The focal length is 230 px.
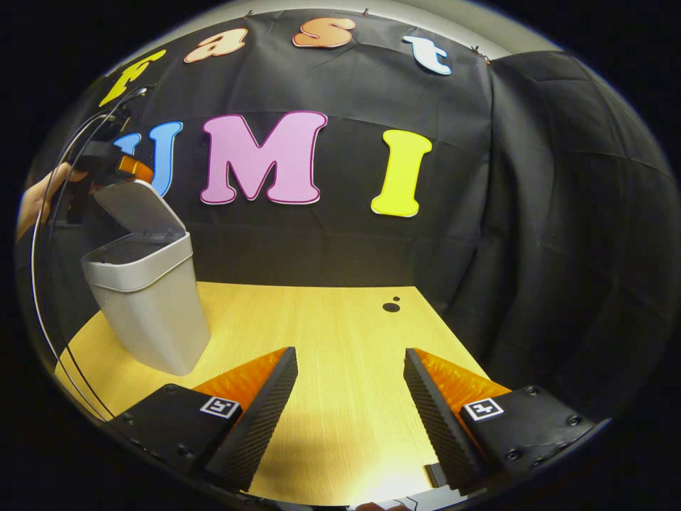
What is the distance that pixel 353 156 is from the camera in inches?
21.95

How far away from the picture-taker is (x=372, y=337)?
0.54 m

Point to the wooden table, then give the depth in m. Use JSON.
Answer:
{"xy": [327, 319], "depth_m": 0.594}

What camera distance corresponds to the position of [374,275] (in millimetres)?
759

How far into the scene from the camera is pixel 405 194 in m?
0.63

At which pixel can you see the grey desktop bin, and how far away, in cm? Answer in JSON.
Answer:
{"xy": [153, 305], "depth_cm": 25.2}

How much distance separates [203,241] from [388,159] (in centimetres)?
61.0

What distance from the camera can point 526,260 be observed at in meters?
0.53

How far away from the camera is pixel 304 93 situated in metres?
0.46

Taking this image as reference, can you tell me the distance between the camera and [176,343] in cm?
30.2

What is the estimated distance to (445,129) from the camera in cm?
55.5

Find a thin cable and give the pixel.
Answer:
(34, 285)

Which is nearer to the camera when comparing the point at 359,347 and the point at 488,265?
the point at 359,347

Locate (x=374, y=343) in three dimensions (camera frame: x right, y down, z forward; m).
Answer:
(0.084, 0.245, 0.512)

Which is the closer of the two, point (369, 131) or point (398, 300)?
point (369, 131)

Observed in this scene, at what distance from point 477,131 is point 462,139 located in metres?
0.09

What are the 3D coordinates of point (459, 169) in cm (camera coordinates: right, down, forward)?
(38.8, -32.3, 62.0)

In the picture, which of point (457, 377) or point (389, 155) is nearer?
point (457, 377)

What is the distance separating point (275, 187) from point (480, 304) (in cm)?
83.3

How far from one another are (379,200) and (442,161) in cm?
25.9
